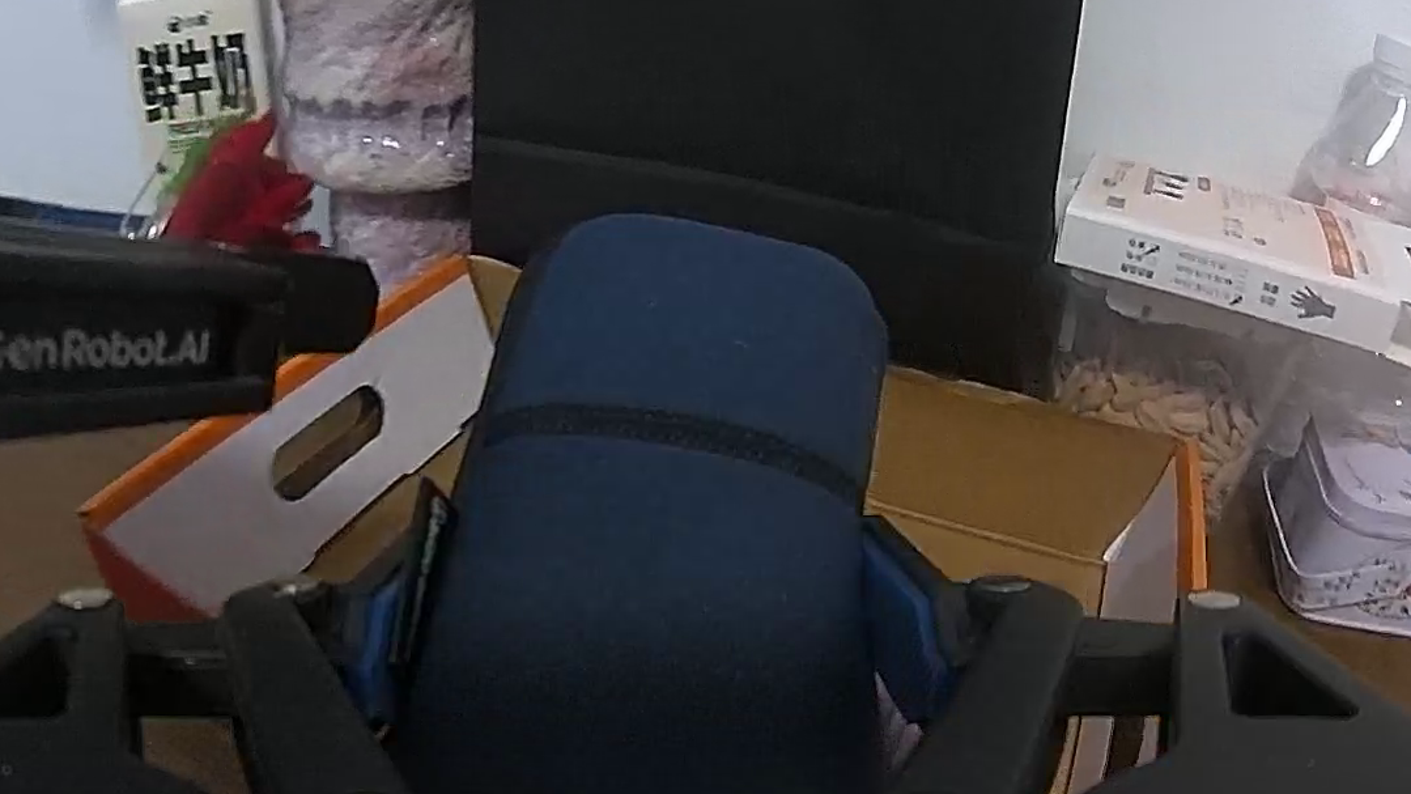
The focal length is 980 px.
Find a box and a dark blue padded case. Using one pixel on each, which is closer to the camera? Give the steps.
Box: pixel (219, 504), depth ~ 32.1 cm
Dark blue padded case: pixel (663, 491), depth ~ 12.5 cm
Comparison: 12.5 < 32.1
Answer: dark blue padded case
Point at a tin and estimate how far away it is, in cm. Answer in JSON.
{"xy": [1395, 536], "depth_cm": 29.7}
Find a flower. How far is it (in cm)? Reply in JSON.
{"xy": [245, 190], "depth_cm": 16.4}
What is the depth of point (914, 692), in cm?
9.8
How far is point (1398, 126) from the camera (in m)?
0.33
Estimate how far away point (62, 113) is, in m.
0.74
